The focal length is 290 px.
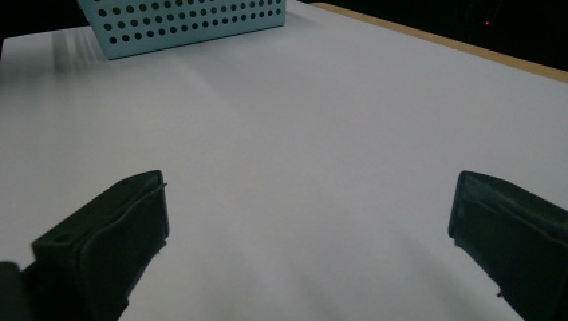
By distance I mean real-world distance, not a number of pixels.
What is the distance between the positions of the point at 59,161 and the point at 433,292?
0.882ft

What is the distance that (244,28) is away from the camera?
17.26 inches

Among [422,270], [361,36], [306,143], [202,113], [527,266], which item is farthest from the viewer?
[361,36]

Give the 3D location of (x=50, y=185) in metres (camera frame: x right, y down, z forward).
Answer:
(-0.164, 0.017, 0.203)

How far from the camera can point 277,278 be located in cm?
15.2

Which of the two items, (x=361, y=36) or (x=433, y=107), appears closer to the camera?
(x=433, y=107)

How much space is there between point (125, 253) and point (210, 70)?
0.309m

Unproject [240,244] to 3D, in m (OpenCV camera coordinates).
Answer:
(-0.024, 0.048, 0.168)

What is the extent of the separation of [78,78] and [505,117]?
0.449 metres

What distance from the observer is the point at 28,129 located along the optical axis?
25.4 centimetres

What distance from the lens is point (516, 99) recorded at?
292 millimetres

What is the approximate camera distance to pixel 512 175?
0.209 metres

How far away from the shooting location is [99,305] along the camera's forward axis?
2.40 inches

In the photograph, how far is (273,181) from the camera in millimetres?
206

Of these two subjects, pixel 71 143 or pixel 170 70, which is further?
pixel 170 70

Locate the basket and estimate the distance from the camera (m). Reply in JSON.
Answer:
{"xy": [186, 23], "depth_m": 0.391}

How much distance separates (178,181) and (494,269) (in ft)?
0.608

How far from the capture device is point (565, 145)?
23.5 centimetres
